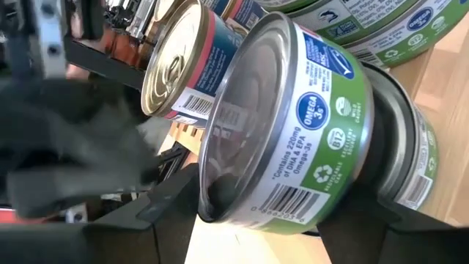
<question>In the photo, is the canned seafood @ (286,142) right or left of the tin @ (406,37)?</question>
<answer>left</answer>
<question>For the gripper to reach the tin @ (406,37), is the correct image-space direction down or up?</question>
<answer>up</answer>
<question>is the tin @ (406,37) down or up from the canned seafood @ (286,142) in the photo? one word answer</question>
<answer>up</answer>
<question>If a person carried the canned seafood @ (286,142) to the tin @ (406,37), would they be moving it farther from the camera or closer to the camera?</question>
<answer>farther</answer>
